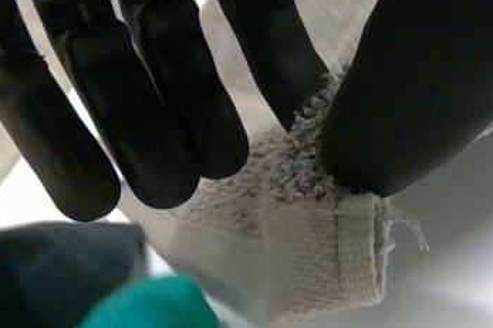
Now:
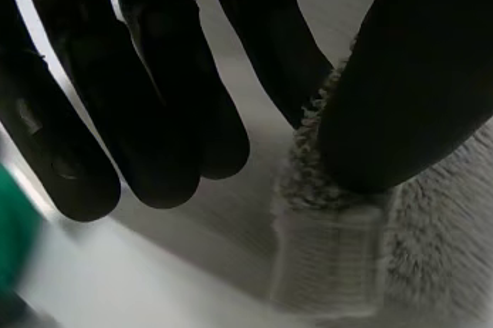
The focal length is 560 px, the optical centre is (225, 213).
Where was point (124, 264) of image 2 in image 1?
out of view
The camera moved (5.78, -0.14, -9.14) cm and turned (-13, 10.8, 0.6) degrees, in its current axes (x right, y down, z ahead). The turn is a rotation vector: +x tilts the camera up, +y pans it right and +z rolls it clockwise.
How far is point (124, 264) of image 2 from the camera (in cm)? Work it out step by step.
Match in image 1: out of view, so can't triangulate
Depth ≈ 27.7 cm
